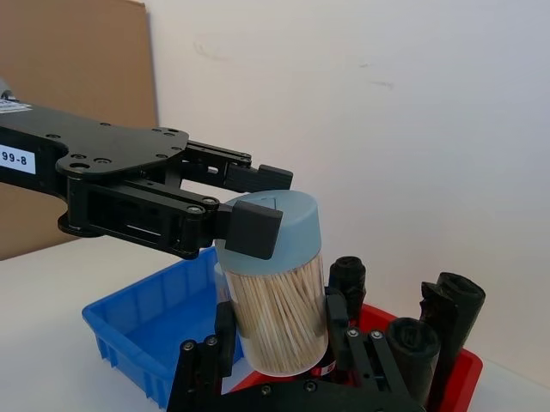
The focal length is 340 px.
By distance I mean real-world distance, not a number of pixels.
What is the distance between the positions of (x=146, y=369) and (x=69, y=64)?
0.622 metres

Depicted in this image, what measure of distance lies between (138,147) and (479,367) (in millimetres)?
403

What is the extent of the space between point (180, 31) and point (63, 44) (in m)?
0.229

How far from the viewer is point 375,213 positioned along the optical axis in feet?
1.700

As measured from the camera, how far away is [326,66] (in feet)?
1.685

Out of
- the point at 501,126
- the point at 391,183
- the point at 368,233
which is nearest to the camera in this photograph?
the point at 501,126

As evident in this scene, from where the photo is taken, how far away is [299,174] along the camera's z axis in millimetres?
599

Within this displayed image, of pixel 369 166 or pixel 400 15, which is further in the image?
pixel 369 166

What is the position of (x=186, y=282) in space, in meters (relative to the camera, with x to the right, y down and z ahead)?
(-0.141, 0.125, 0.552)

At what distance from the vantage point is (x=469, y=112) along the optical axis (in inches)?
15.89

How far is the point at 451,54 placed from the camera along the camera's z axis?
1.317ft

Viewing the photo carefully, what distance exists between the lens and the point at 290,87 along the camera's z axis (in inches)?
22.31

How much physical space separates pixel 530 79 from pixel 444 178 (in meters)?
0.138

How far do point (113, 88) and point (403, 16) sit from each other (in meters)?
0.611

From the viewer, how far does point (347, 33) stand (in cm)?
48.0

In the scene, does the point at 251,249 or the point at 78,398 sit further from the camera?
the point at 78,398

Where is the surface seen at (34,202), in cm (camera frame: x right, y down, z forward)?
(-49.2, -0.7, 69.1)

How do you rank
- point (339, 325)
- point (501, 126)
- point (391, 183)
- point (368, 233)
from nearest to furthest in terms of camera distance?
point (339, 325), point (501, 126), point (391, 183), point (368, 233)

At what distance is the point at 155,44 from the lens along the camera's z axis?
0.776 metres

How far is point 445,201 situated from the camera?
17.55 inches

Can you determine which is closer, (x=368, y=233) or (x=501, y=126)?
(x=501, y=126)

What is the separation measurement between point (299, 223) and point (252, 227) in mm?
21

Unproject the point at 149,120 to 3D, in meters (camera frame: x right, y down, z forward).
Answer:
(-0.304, -0.212, 0.831)
